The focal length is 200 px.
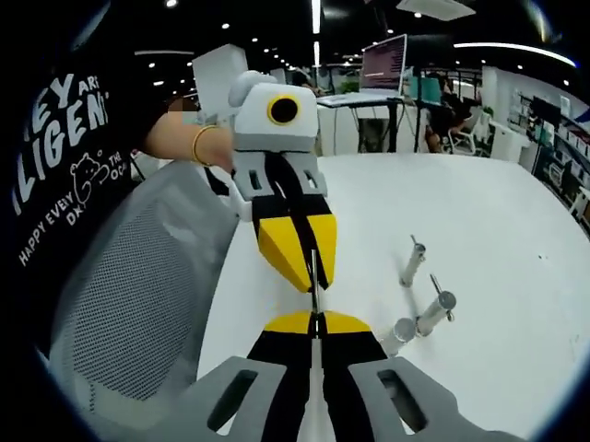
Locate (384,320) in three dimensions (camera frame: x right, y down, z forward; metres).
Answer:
(0.084, 0.105, 0.181)

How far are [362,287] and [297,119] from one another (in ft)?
0.637

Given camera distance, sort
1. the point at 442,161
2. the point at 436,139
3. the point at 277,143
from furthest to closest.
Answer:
the point at 436,139
the point at 442,161
the point at 277,143

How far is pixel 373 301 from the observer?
0.663 ft

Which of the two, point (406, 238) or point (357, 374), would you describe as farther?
point (406, 238)

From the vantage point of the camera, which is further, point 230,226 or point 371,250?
point 230,226

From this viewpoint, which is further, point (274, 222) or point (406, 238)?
point (406, 238)

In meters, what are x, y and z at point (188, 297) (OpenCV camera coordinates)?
(-0.173, 0.107, 0.231)

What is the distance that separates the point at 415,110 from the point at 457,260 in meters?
1.922

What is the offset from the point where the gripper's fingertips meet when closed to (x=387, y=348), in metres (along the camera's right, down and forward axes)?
(0.067, 0.049, 0.012)

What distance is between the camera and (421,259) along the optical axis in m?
0.171

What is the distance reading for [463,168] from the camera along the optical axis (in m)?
0.437

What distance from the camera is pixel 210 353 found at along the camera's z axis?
165 mm

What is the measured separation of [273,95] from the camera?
0.127m

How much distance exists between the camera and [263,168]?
14.9cm

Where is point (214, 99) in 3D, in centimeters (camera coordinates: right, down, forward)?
(-166.6, -223.1, 267.4)

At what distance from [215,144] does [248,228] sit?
0.160 meters

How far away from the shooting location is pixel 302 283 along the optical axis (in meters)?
0.103

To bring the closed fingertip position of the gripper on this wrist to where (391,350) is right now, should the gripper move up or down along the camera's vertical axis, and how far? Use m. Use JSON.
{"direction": "down", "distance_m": 0.051}

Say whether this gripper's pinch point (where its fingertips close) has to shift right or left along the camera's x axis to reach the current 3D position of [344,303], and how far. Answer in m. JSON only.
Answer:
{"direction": "right", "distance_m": 0.038}

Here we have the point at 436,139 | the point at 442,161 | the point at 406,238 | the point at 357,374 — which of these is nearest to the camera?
the point at 357,374

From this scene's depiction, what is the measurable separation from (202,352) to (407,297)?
24.8 centimetres

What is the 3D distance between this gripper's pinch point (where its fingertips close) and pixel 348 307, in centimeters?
9.1

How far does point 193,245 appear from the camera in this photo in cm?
27.4

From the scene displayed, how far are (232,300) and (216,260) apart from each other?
111mm

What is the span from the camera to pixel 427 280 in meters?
0.208

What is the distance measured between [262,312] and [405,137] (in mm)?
2115
